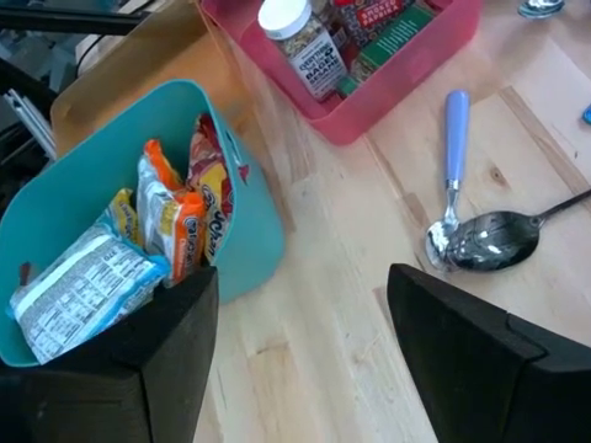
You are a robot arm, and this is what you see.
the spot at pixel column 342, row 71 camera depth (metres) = 0.391
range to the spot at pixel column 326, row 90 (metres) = 0.396
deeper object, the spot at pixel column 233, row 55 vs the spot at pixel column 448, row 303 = spot at pixel column 233, row 55
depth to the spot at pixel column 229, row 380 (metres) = 0.370
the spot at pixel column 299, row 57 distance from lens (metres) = 0.353
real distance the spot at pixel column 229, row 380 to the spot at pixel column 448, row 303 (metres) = 0.327
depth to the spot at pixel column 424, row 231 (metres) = 0.336
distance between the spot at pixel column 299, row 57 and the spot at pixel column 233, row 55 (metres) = 0.174
